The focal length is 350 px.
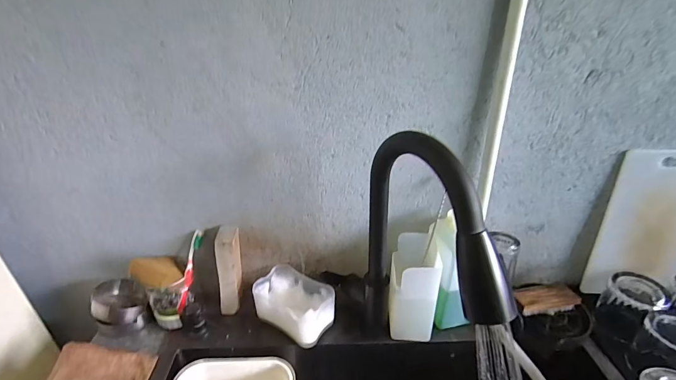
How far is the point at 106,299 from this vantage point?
0.67m

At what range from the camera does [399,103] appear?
21.93 inches

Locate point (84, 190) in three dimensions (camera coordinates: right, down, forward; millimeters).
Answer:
(-446, 0, 604)

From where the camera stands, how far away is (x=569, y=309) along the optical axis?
658 millimetres

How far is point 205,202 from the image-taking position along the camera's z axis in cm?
63.2

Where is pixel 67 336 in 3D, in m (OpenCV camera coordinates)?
(-0.570, 0.308, 0.720)

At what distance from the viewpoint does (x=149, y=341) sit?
0.64 metres

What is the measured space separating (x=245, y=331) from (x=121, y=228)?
0.31m

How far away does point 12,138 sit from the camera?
0.56 m

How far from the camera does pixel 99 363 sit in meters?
0.55

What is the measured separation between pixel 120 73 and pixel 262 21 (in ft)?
0.75

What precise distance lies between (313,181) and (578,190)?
47.9 cm

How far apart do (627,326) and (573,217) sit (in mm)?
197

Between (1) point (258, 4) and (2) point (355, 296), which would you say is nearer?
(1) point (258, 4)

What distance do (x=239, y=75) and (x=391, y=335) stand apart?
1.654 ft

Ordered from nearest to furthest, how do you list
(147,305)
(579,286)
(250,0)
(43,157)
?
(250,0) → (43,157) → (147,305) → (579,286)

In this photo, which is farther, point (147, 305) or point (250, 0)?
point (147, 305)

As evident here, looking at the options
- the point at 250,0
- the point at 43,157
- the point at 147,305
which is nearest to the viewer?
the point at 250,0

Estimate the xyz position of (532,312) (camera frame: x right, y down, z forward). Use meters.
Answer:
(0.346, 0.219, 0.642)

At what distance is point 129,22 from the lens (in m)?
0.49

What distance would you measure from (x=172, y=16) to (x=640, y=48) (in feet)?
2.23

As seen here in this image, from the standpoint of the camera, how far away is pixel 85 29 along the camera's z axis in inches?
19.35

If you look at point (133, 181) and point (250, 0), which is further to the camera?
point (133, 181)
